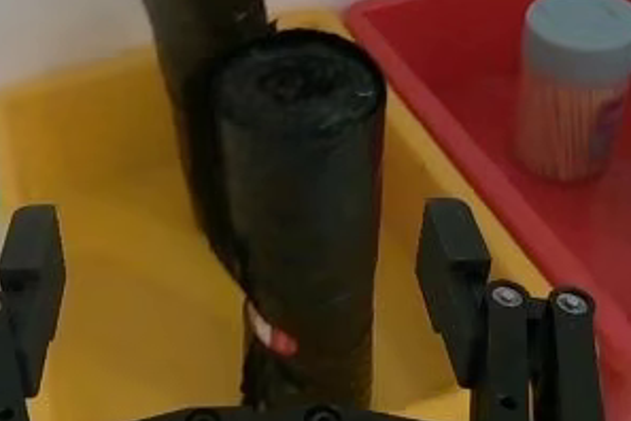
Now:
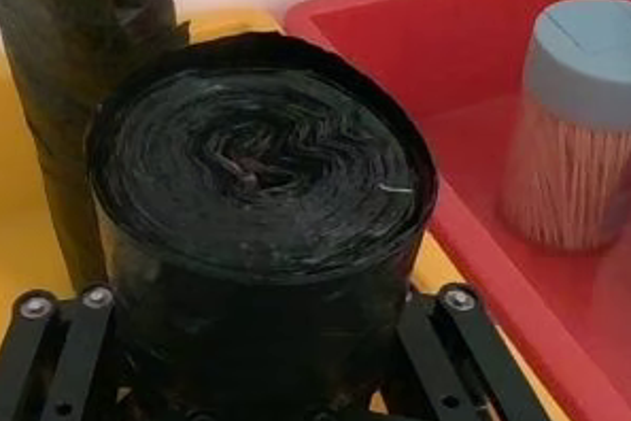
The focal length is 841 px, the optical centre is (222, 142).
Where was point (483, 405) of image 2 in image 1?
on the gripper
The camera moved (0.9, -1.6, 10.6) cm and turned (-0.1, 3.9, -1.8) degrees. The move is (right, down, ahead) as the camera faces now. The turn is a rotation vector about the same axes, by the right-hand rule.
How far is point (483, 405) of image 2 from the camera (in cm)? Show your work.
Match in image 1: it moves with the camera, so can't triangulate
Depth by eye ≈ 13.3 cm
